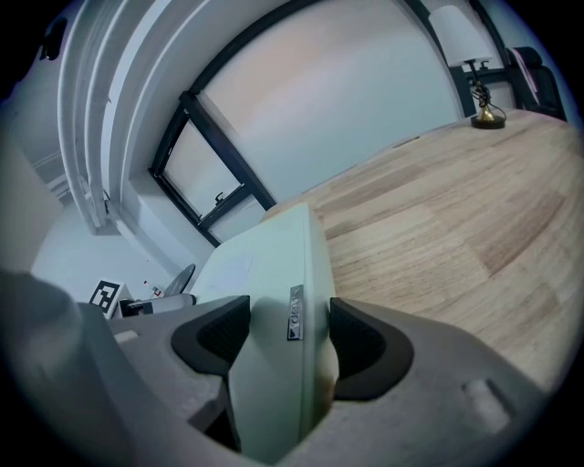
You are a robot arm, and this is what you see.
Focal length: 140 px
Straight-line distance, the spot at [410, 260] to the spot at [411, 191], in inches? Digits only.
5.9
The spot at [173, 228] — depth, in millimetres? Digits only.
1100
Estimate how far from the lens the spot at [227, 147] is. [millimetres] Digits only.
770
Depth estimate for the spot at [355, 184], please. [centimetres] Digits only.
34.6
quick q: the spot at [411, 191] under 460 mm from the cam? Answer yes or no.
yes
